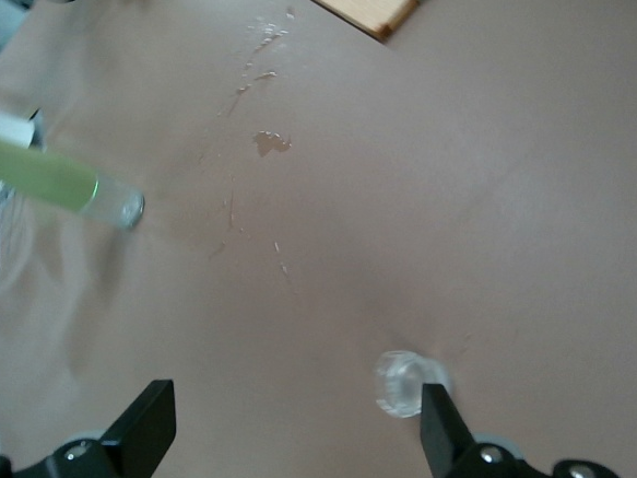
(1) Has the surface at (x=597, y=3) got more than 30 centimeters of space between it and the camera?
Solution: yes
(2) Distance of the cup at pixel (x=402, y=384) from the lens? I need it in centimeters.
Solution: about 38.0 centimeters
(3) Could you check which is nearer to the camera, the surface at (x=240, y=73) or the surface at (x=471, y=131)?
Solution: the surface at (x=471, y=131)
